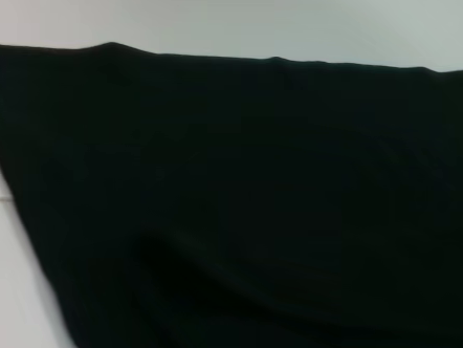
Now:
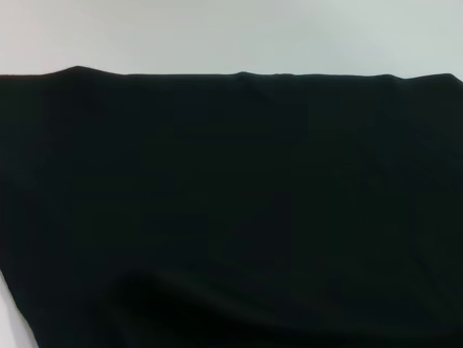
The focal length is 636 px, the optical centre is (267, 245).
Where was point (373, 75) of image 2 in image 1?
[407, 67]
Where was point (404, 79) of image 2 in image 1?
[439, 72]
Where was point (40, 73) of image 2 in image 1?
[75, 48]
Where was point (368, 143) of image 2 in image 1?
[400, 132]
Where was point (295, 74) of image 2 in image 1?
[329, 62]
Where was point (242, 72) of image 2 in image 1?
[275, 57]
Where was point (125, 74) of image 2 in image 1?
[158, 53]
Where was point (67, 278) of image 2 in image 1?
[93, 245]
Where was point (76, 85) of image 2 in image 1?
[109, 60]
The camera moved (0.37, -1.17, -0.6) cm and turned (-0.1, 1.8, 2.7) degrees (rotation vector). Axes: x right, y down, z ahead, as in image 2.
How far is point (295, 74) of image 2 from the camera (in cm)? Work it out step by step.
Match in image 1: (329, 62)
Lens distortion: small
Corrected for the turn = (329, 62) rotated by (0.1, -1.8, -2.7) degrees = (300, 59)
Parallax in y = 59 - 74 = -15 px
Pixels from centre = 59 - 245 = -186 px
Depth = (focal length * move down - pixels from centre * move ahead) / parallax = (636 * (-1.17) - (-186) * (-0.6)) / (-15) = (-744.12 - 111.6) / (-15) = -855.72 / (-15) = 57.0 cm
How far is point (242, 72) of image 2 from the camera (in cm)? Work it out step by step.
Match in image 1: (275, 57)
Lens distortion: small
Corrected for the turn = (275, 57) rotated by (0.1, -1.8, -2.7) degrees = (246, 56)
Parallax in y = 56 - 72 = -16 px
Pixels from centre = 56 - 245 = -189 px
Depth = (focal length * move down - pixels from centre * move ahead) / parallax = (636 * (-1.17) - (-189) * (-0.6)) / (-16) = (-744.12 - 113.4) / (-16) = -857.52 / (-16) = 53.6 cm
